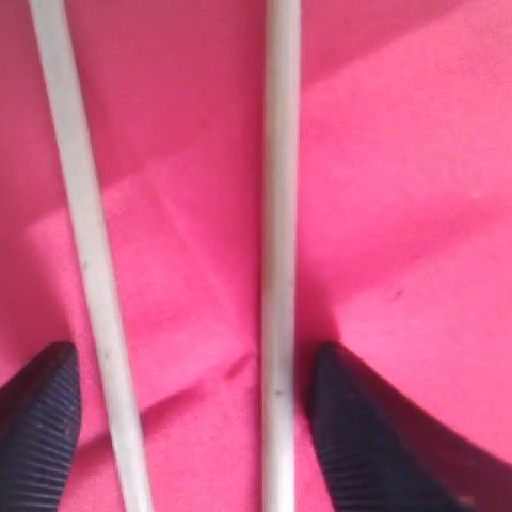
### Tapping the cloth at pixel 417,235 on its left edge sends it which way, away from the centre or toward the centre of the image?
Away from the centre.

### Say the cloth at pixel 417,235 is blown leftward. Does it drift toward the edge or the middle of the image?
The middle.

